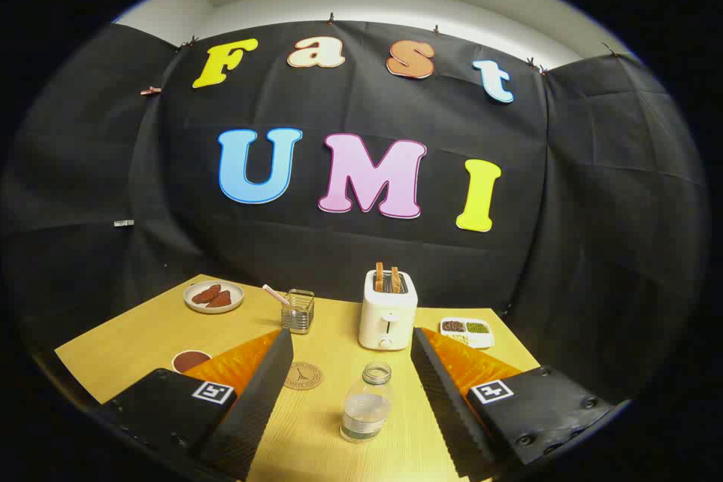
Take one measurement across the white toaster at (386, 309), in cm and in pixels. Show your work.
True span ~ 12.0 cm
Edge pixels: (361, 307), (415, 313)
Span in pixels = sqrt((415 - 361)**2 + (313 - 307)**2) = 54 px
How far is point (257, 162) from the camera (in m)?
0.769
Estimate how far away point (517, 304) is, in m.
0.885
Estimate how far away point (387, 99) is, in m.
0.756
